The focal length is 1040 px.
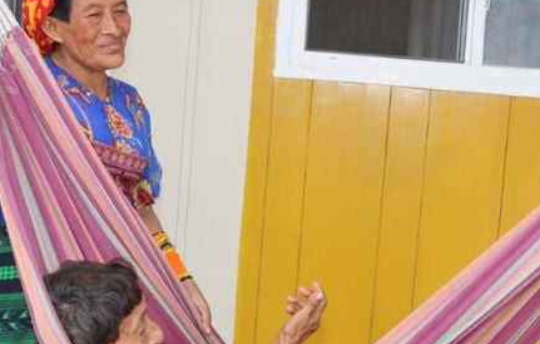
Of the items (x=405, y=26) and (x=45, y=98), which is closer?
(x=45, y=98)

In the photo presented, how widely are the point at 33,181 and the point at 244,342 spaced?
1087mm

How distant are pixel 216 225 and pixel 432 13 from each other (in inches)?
31.1

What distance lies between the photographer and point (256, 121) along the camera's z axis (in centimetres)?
269

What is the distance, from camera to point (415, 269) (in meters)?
2.71

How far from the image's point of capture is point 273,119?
2696mm

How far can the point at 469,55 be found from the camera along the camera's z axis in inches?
106

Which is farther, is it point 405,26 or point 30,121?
point 405,26

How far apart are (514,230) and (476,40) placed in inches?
38.9

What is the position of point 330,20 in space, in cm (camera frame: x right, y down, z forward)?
(16, -39, 272)

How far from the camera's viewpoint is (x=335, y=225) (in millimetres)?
2708

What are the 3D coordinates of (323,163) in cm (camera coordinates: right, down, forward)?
(14, -2, 270)

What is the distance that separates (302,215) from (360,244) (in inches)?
6.6

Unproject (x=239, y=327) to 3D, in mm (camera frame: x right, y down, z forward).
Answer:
(-80, 408, 2740)

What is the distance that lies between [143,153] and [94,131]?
0.13 meters

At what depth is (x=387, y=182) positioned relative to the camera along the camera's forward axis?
2.70 meters

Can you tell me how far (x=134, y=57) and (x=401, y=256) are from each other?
34.0 inches

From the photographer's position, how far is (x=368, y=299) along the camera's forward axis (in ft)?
8.92

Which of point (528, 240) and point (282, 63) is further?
point (282, 63)

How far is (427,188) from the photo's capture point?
8.84ft

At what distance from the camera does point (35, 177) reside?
5.94 feet
